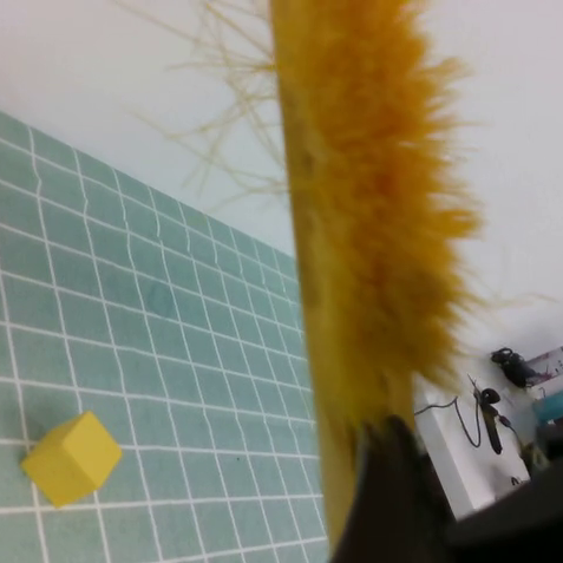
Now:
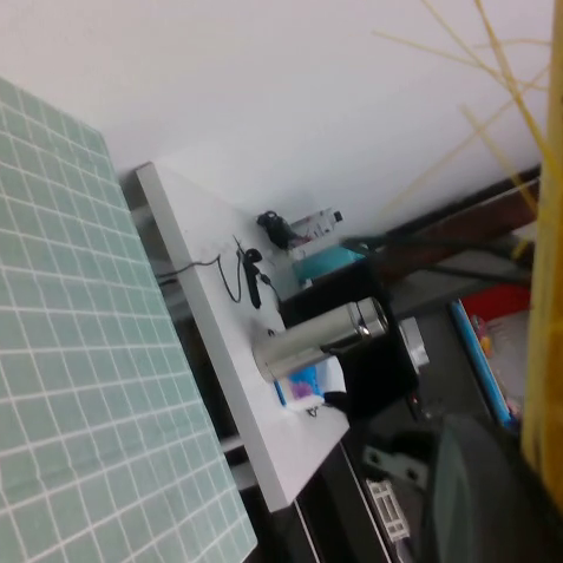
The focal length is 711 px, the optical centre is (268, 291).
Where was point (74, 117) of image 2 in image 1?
hidden
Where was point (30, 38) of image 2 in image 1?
hidden
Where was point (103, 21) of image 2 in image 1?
hidden
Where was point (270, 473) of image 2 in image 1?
out of view
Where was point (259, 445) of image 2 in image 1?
out of view
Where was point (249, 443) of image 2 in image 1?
out of view
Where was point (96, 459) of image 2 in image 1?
out of view
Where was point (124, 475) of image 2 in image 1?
out of view
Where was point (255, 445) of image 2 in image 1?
out of view
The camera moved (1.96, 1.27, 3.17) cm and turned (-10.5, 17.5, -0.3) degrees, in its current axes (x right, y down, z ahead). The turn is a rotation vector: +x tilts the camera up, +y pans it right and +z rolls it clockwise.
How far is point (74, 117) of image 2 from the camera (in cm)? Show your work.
Match in image 1: hidden, so can't triangulate
Depth by eye: about 97.8 cm
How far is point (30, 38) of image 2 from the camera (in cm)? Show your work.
Match in image 1: hidden, so can't triangulate
Depth by eye: about 78.8 cm
